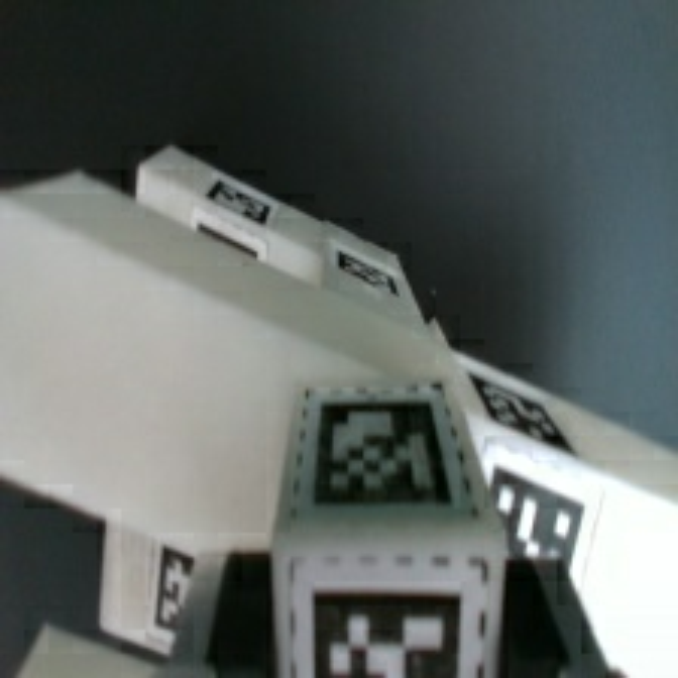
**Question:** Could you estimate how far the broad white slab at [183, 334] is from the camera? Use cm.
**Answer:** 9.4 centimeters

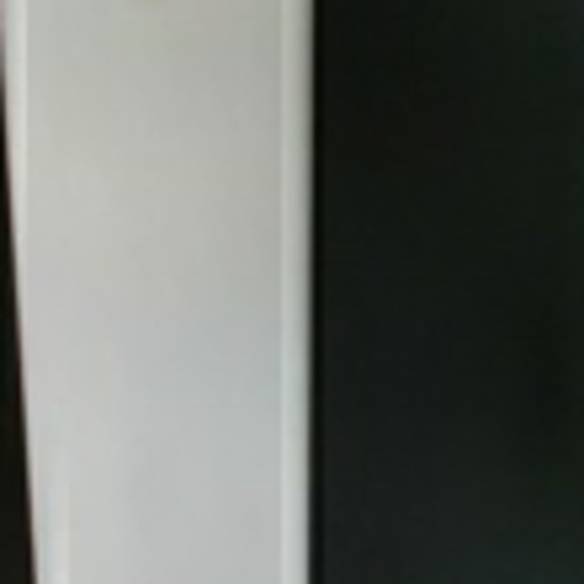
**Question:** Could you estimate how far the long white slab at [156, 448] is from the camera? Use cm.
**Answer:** 9.1 centimeters

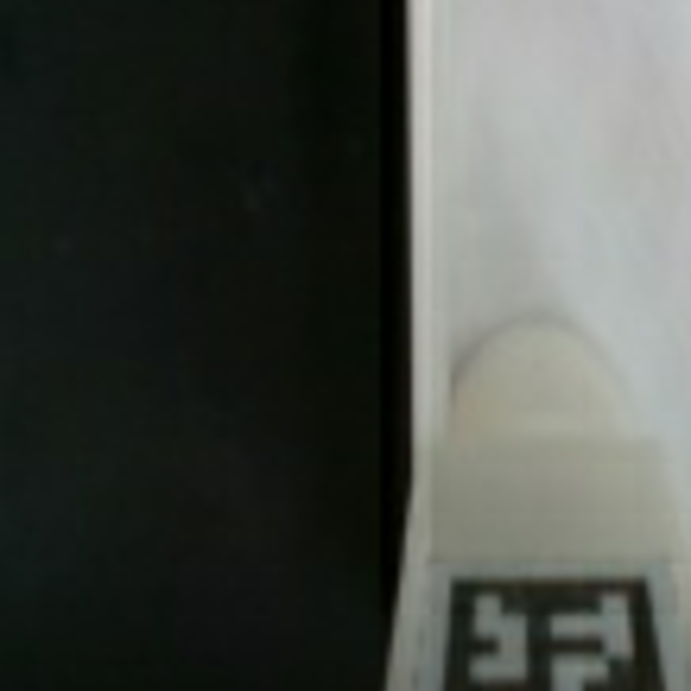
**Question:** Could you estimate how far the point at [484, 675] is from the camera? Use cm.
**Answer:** 7.8 centimeters

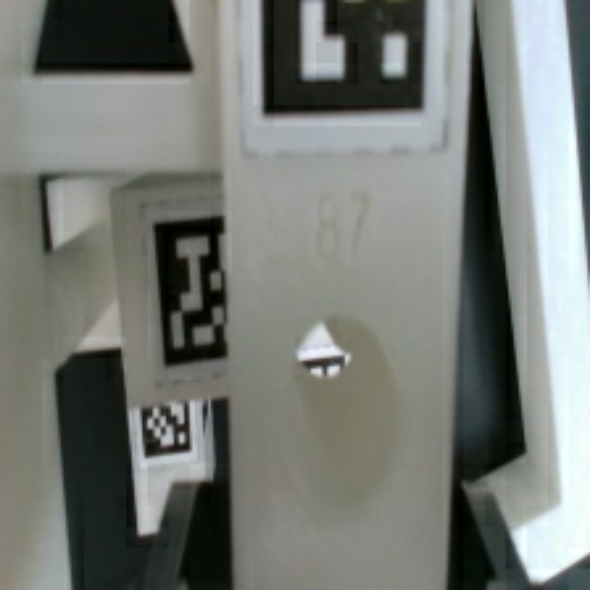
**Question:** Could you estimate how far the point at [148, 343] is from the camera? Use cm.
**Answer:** 10.7 centimeters

